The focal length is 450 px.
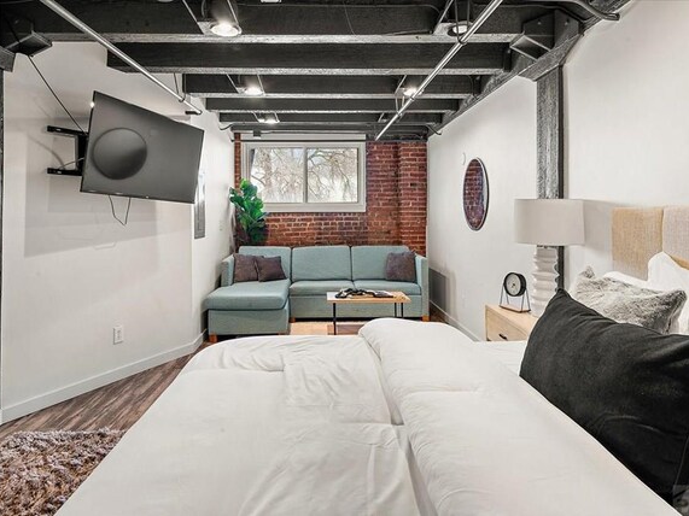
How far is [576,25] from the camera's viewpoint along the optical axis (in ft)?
8.67

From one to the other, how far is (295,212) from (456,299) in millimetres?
2626

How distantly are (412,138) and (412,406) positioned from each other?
564cm

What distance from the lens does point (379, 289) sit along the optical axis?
532cm

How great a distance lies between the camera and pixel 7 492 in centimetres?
195

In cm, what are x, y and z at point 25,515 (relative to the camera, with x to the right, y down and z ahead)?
(-129, 104, 180)

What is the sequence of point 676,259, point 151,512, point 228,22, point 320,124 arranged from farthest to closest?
point 320,124
point 228,22
point 676,259
point 151,512

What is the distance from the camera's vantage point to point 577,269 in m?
2.84

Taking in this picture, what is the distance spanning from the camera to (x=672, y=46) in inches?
79.5

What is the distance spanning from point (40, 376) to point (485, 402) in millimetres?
2924

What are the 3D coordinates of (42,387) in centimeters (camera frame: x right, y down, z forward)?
(-197, 85, 291)

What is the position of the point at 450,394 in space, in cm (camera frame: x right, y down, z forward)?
(29, 38, 125)

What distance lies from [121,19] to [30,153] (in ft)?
3.31

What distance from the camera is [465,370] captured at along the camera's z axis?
1441 mm

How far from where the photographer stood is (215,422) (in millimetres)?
1215

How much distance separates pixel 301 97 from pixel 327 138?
8.08ft

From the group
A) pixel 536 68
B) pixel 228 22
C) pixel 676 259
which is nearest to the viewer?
pixel 676 259

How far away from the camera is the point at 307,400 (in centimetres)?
138

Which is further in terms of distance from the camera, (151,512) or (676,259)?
(676,259)

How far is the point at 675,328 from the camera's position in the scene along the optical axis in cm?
140

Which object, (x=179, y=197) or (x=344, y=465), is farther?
(x=179, y=197)

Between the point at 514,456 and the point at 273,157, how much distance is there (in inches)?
236

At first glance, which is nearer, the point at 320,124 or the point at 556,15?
the point at 556,15
